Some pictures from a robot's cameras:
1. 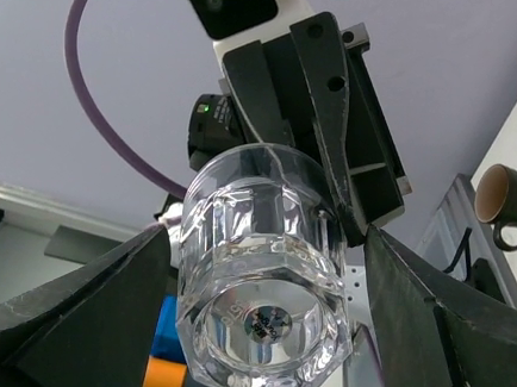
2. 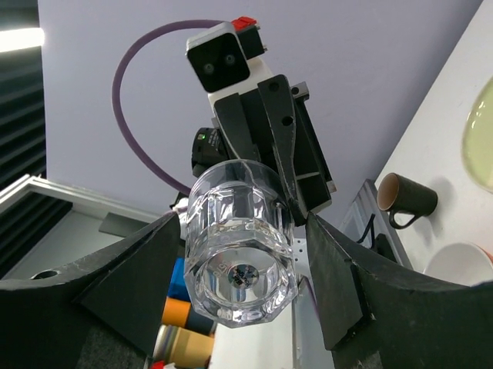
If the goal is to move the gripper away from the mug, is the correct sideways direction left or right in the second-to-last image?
left
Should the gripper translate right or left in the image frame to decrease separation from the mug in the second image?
right
